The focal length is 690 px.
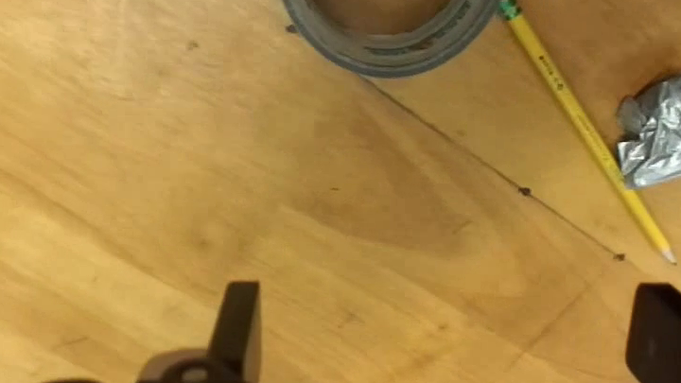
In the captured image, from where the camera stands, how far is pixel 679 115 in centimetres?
32.5

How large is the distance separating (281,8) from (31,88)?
0.124 m

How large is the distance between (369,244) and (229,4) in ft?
0.460

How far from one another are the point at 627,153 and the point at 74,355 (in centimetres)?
31.4

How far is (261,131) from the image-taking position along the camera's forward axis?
0.338 metres

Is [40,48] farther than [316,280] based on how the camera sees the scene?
No

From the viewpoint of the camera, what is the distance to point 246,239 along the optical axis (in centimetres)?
36.2

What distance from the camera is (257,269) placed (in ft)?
1.214

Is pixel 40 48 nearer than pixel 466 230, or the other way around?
pixel 40 48

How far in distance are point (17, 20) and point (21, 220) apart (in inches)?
4.05

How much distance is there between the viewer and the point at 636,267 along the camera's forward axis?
0.379 meters

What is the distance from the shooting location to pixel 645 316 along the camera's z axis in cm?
15.7

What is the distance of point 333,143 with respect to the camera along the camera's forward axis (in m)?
0.342

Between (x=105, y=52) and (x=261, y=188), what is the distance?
98mm

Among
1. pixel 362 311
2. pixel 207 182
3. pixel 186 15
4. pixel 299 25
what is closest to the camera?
pixel 299 25

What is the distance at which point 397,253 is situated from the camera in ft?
1.212

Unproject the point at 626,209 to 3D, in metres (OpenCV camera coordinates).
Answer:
(0.148, 0.010, 0.364)

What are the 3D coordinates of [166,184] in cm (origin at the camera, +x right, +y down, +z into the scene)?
(-8.8, -0.3, 34.8)

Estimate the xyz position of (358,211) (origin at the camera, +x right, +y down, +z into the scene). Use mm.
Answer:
(9, 10, 358)

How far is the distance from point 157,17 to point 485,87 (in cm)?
15.6

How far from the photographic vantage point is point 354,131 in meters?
0.340

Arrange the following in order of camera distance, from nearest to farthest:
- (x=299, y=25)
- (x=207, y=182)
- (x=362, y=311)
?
1. (x=299, y=25)
2. (x=207, y=182)
3. (x=362, y=311)

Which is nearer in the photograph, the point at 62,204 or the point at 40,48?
the point at 40,48
